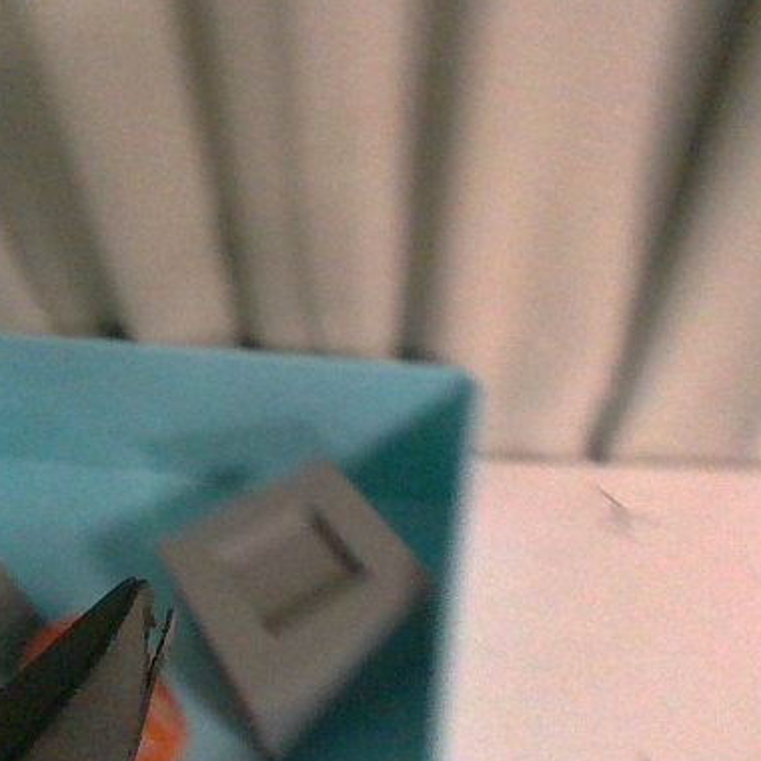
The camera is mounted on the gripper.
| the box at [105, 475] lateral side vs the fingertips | Left. |
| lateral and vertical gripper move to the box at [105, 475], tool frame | 173 mm to the left, then 204 mm down. |
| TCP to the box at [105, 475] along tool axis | 315 mm. |
